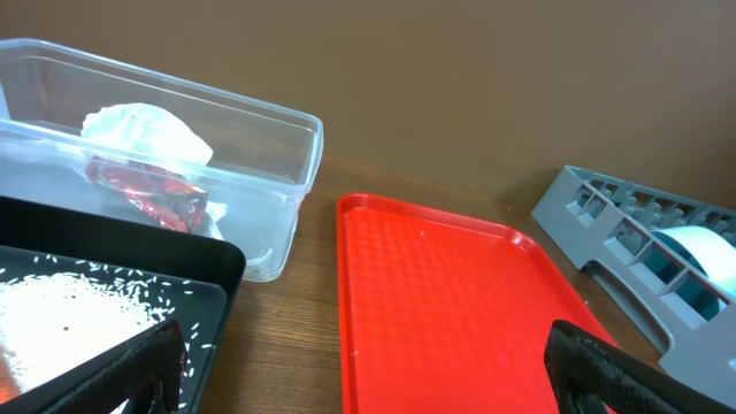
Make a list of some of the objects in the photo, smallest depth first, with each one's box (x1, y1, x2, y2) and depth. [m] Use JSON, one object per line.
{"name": "red plastic packet", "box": [85, 156, 208, 232], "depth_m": 0.287}
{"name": "black baking pan", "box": [0, 197, 246, 413], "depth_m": 0.309}
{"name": "red plastic tray", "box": [338, 194, 613, 414], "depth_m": 0.373}
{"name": "white cloth", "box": [80, 103, 213, 179], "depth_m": 0.374}
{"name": "clear plastic container", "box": [0, 39, 323, 281], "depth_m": 0.446}
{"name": "gray dish rack", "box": [532, 166, 736, 407], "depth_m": 0.519}

